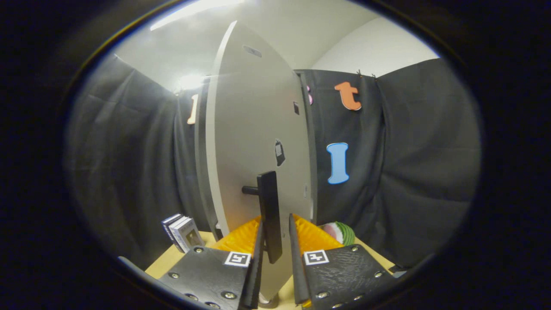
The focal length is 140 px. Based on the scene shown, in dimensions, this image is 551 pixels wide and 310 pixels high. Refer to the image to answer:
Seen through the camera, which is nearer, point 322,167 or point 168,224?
point 168,224

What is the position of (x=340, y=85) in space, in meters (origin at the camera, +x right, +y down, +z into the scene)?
(0.447, -0.631, 0.817)

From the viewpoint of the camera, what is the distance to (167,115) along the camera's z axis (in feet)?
2.682

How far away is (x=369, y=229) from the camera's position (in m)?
0.878

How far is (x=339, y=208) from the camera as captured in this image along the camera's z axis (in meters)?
0.873

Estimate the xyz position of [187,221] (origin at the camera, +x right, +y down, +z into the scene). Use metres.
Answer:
(-0.463, 0.353, 0.531)

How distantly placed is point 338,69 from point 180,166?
77.40 inches

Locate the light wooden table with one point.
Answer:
(165, 262)

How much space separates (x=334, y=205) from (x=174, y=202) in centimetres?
120.1

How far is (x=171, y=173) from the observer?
857 millimetres

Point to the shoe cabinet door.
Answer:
(254,129)

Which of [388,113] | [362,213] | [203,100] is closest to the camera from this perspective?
[203,100]

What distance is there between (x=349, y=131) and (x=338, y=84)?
421mm

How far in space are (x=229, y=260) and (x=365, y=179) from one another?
0.993m

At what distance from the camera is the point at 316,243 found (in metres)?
0.088

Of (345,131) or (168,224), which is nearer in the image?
(168,224)

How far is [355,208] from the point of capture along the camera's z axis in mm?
860

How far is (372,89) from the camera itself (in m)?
0.781

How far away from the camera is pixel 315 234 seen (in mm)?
102
